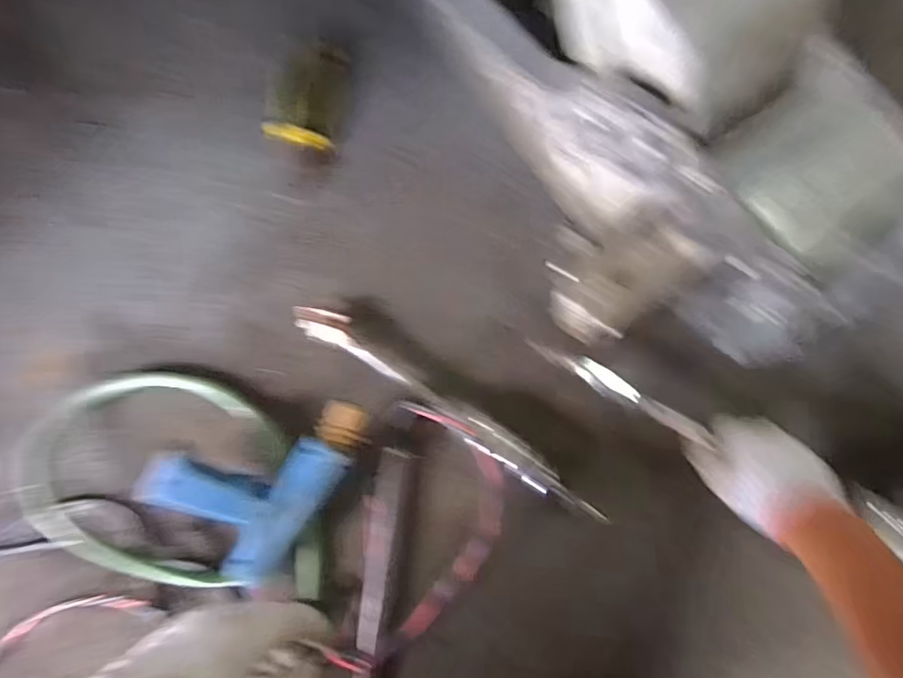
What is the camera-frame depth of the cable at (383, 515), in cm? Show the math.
Opposite edges: (422, 409), (358, 677)
Physical span parallel to the image plane ≈ 29.3 cm
Span in pixels = √((422 - 358)² + (677 - 409)²) = 276 px
Focal length ≈ 510 px
Depth = focal length × physical span / span in pixels = 510 × 29.3 / 276 = 54.1 cm
